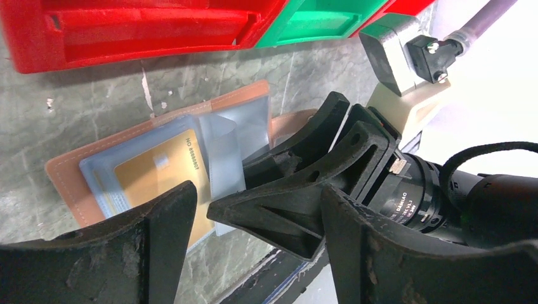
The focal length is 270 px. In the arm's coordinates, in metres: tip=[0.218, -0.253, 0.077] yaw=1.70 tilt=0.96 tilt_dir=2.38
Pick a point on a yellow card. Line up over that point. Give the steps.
Yellow card: pixel (169, 164)
Where the gripper would land: (195, 159)
Gap right in the image ≈ -0.019 m
Gap up in the image ≈ 0.001 m
Image right, in the arm's axes = (cos(yaw), sin(yaw)) = (cos(1.70), sin(1.70)) = (-0.129, 0.992)
Image up, in the arm's axes = (-sin(yaw), cos(yaw)) = (-0.992, -0.129)
Move = gap right * image right + gap up * image up = -0.019 * (-0.129, 0.992) + 0.001 * (-0.992, -0.129) = (0.001, -0.019) m
New position = tip + move = (0.218, -0.253) + (0.001, -0.019) = (0.219, -0.272) m
Length of the move = sqrt(0.001^2 + (-0.019)^2) = 0.019 m
Already lined up (within 0.02 m)? 0.019 < 0.02, so yes
